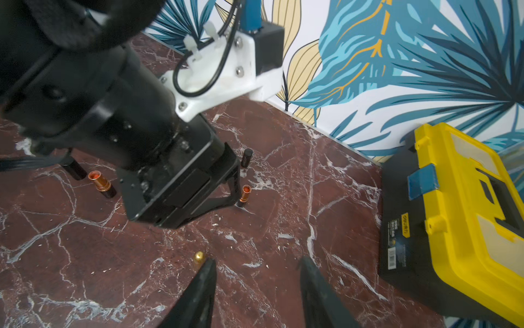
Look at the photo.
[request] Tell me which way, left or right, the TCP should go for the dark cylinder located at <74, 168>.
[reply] left
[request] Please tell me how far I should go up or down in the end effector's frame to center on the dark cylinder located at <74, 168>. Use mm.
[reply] 67mm down
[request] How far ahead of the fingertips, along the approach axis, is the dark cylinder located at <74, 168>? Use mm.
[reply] approximately 219mm
